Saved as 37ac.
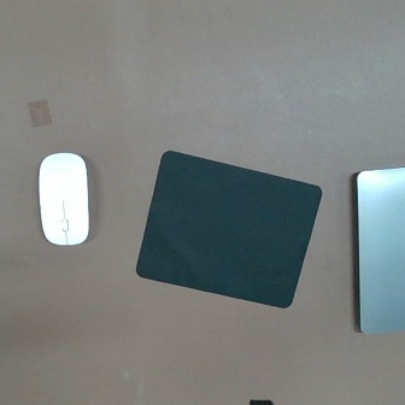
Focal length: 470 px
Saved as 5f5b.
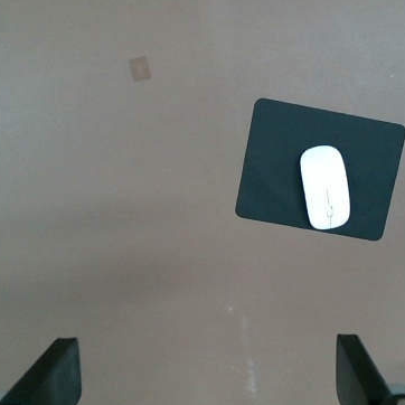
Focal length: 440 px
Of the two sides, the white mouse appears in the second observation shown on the right.
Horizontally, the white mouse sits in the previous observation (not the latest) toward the left.
